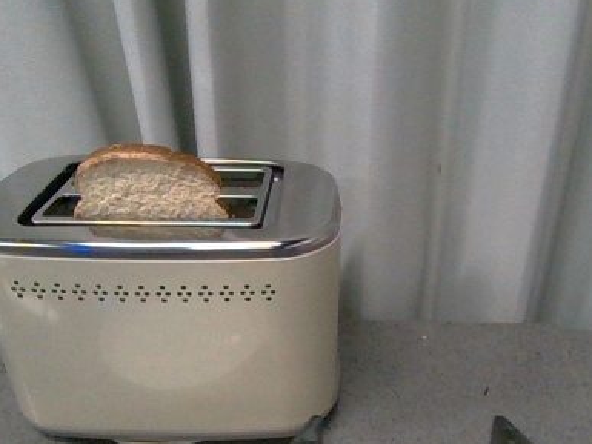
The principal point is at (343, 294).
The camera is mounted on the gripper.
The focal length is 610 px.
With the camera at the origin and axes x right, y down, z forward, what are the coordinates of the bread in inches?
(-5.6, -2.9, 15.6)
